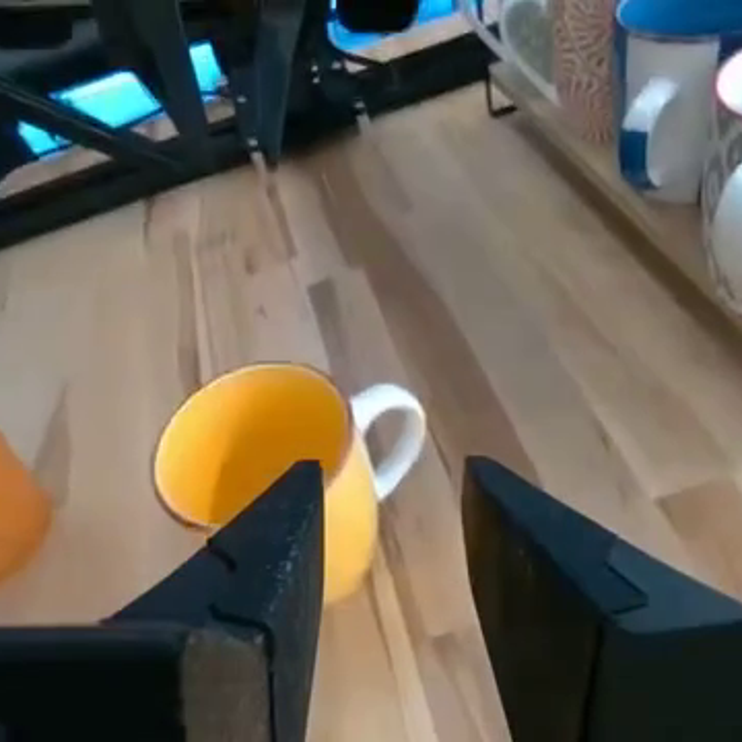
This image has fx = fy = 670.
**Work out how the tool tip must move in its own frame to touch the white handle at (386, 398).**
Right: 0.013 meters, down: 0.060 meters, forward: 0.178 meters.

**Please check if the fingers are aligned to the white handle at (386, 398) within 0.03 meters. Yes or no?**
No.

